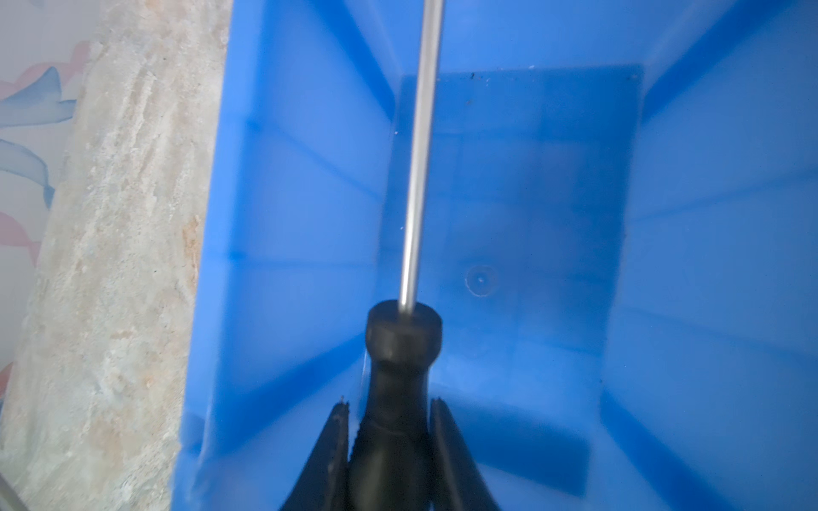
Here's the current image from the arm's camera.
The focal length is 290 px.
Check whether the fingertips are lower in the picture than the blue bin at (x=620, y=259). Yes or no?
Yes
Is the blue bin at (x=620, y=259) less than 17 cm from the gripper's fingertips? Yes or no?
Yes
